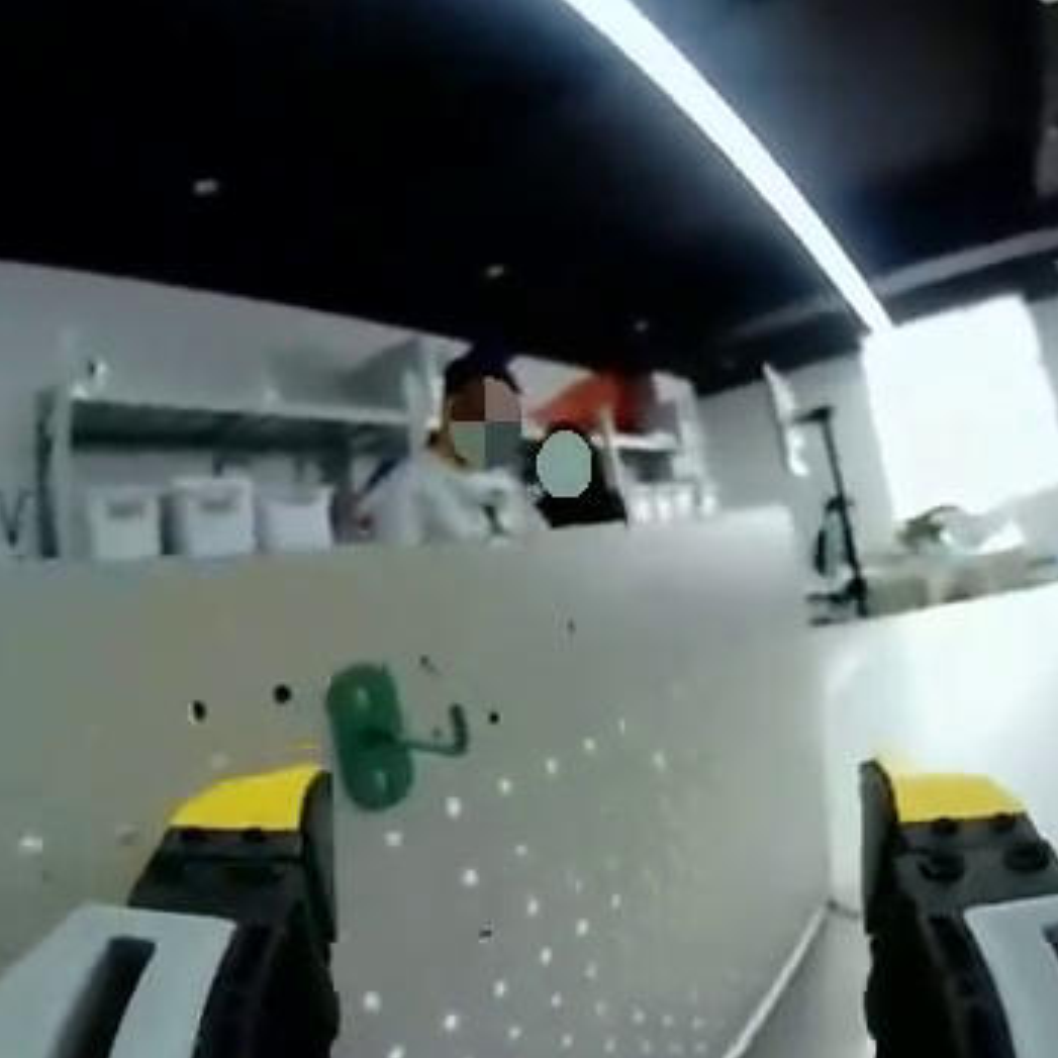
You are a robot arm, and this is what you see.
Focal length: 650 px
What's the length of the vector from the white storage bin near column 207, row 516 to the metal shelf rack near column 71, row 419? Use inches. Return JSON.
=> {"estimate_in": 25.2}
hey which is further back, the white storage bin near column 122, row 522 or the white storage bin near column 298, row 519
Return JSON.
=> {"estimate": "white storage bin near column 298, row 519"}
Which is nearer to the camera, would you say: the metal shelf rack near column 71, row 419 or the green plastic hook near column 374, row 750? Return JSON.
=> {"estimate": "green plastic hook"}
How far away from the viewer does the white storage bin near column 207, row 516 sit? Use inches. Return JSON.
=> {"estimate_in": 65.6}
